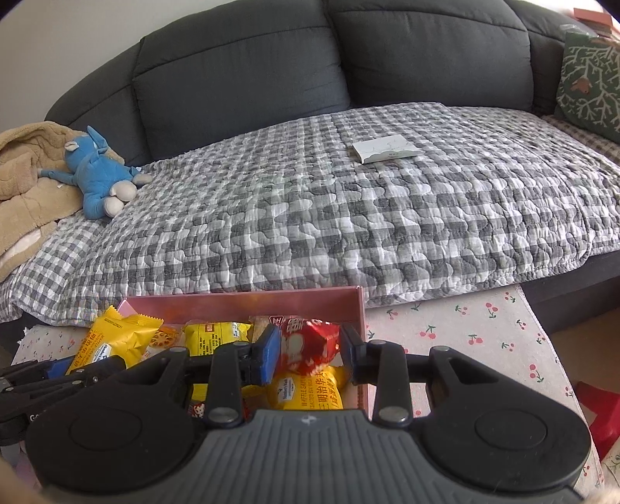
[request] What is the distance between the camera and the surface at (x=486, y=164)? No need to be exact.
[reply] 29 cm
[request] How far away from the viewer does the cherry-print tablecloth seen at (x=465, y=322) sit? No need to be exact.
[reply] 23 cm
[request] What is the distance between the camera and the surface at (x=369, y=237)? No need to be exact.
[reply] 26 cm
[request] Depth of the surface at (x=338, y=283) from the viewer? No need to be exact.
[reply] 26 cm
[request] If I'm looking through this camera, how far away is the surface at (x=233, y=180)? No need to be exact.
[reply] 43 cm
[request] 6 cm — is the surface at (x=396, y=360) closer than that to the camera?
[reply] no
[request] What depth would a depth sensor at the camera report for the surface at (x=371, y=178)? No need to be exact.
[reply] 30 cm
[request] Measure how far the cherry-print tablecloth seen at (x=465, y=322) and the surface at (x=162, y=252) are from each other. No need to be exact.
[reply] 34 cm
